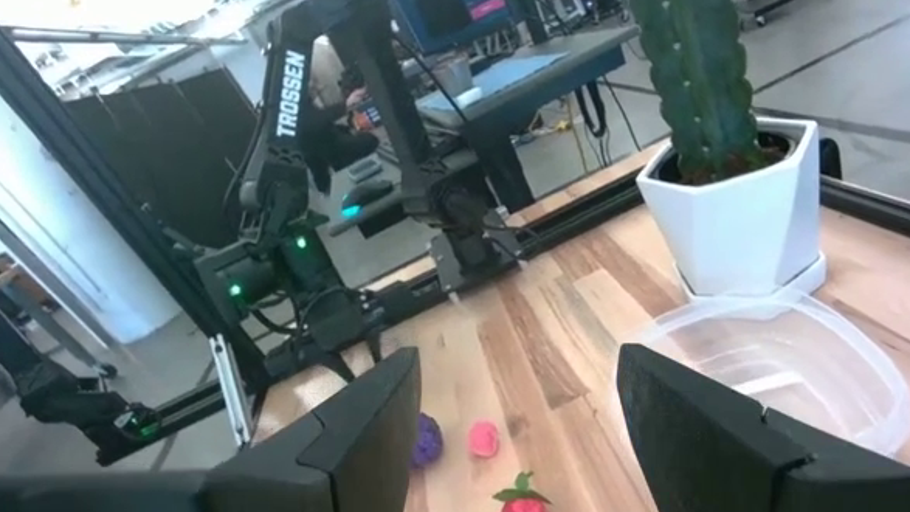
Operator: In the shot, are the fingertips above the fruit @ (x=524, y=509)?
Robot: yes
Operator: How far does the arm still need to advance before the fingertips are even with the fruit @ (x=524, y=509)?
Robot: 18.3 centimeters
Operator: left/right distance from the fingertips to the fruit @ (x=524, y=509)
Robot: 2.6 centimeters to the right
